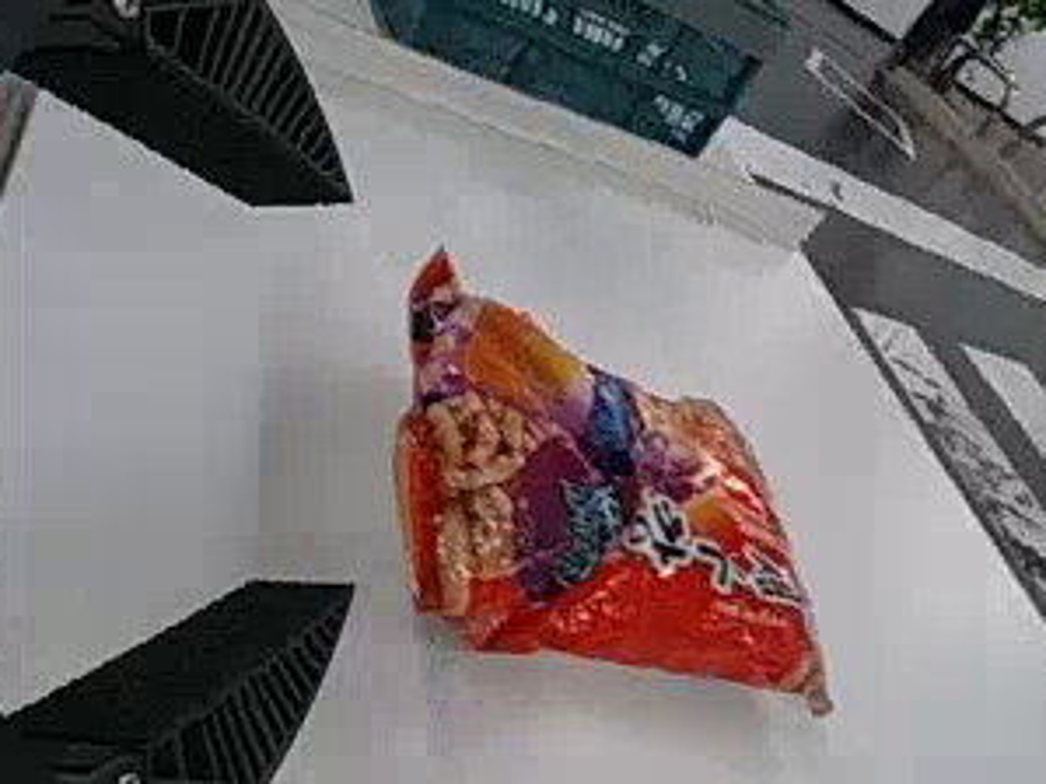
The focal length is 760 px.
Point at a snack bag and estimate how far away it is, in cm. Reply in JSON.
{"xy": [596, 533], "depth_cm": 28.1}
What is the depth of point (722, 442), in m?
0.36
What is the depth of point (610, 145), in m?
0.60
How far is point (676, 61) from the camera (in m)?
0.64
